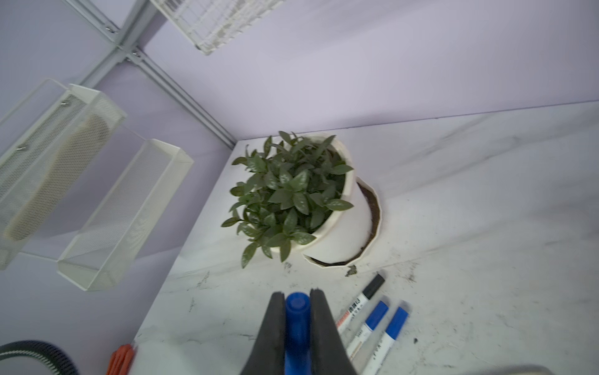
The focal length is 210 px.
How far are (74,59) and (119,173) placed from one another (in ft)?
0.844

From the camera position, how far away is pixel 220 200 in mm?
650

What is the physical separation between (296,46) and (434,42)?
21.1cm

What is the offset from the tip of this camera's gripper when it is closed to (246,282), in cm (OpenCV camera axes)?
(-10.1, 14.5, 34.5)

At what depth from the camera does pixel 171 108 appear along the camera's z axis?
642 millimetres

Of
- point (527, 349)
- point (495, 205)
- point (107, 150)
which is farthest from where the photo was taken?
point (107, 150)

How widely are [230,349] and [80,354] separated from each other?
1.463 feet

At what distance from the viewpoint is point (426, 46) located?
29.0cm

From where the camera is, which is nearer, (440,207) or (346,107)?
(440,207)

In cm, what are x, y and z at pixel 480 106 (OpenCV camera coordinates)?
(28.9, -11.0, 32.7)

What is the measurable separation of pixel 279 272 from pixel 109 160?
0.506 meters

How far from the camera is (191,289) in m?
0.525

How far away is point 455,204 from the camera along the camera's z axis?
29.5 cm

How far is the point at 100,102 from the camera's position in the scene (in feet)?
1.331

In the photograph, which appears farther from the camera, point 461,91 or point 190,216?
point 190,216

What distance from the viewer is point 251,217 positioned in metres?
0.261

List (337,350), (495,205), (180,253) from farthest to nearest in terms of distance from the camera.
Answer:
(180,253) → (495,205) → (337,350)

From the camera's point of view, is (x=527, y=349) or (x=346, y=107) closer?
(x=527, y=349)

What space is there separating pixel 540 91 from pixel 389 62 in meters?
0.197

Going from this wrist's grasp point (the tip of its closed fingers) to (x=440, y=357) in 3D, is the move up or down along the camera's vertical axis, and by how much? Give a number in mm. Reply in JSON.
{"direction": "down", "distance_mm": 134}

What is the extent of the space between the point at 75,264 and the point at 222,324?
373 millimetres

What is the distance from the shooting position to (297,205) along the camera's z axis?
216mm

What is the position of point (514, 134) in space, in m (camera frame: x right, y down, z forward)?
(0.308, -0.062, 0.295)

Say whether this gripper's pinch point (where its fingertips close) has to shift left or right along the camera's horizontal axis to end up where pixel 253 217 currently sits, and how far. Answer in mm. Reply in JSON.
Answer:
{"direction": "left", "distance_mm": 52}

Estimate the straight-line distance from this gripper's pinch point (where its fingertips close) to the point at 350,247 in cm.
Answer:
22.9

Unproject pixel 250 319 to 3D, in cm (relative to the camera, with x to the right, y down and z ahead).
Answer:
(-8.6, 24.0, 39.3)

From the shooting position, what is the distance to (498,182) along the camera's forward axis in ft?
0.918
